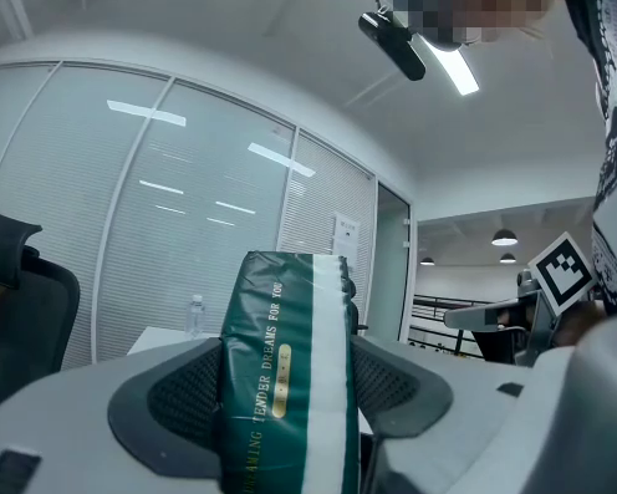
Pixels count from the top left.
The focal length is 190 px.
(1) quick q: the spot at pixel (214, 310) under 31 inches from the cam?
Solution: no
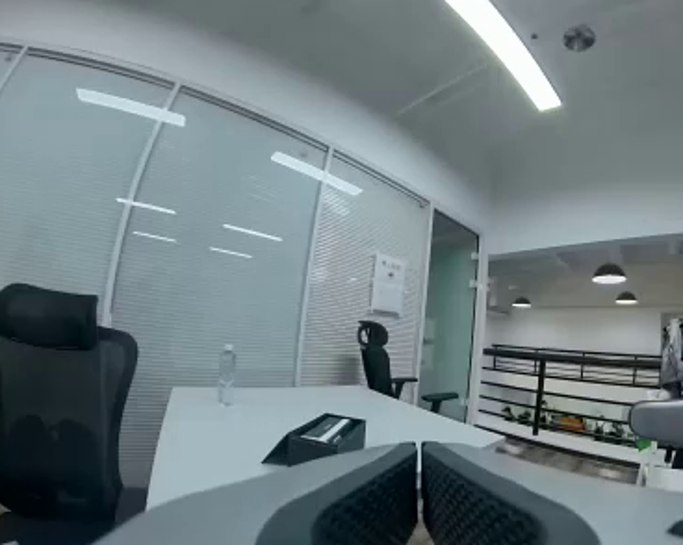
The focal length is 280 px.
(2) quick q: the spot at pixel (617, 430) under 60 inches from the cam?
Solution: no
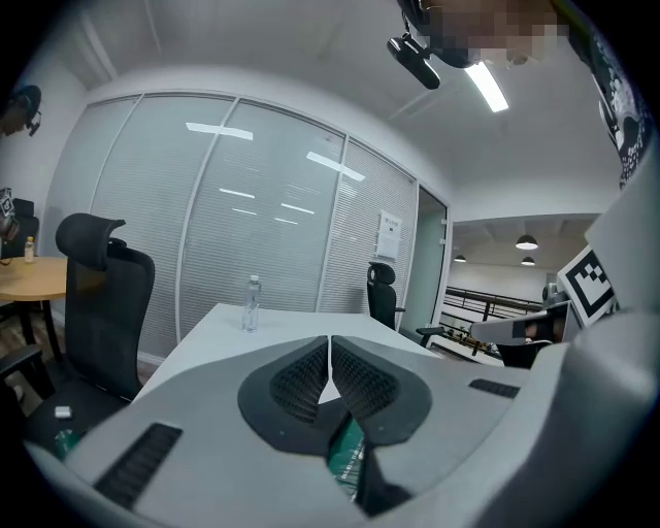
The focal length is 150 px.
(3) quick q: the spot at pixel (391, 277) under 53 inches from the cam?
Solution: yes
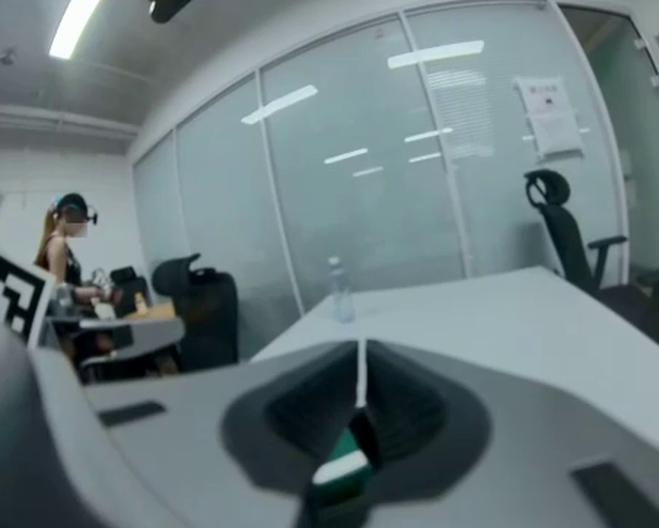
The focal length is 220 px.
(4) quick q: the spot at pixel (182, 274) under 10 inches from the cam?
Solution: no
